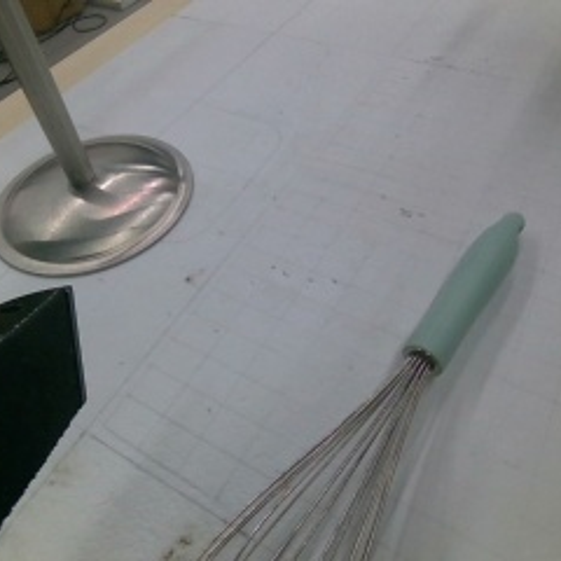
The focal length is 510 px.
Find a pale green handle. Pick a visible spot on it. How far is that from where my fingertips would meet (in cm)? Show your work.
Where the fingertips would meet: pixel (316, 314), depth ≈ 11.4 cm
Pale green handle: pixel (485, 262), depth ≈ 27.8 cm
Forward = object depth - fingertip depth = 27.8 - 11.4 = 16.4 cm
Right of the fingertips ≈ 10.7 cm
Down from the fingertips ≈ -1.7 cm
Distance = sqrt(forward^2 + right^2 + down^2) = sqrt(16.4^2 + 10.7^2 + (-1.7)^2) = 19.7 cm
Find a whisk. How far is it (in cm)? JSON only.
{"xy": [312, 517], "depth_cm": 22.1}
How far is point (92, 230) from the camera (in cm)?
34.1
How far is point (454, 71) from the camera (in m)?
0.438
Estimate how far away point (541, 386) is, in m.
0.250
